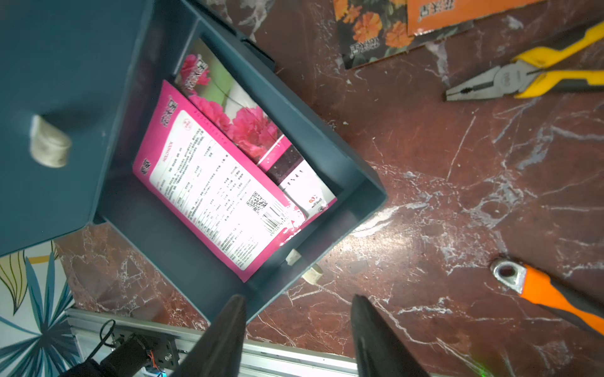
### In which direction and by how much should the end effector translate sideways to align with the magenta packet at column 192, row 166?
105 mm left, more or less.

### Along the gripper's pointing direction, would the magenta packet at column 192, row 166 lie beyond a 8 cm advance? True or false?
True.

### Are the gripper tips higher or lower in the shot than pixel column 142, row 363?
The gripper tips are higher in the shot.

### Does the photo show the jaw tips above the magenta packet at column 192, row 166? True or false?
False.

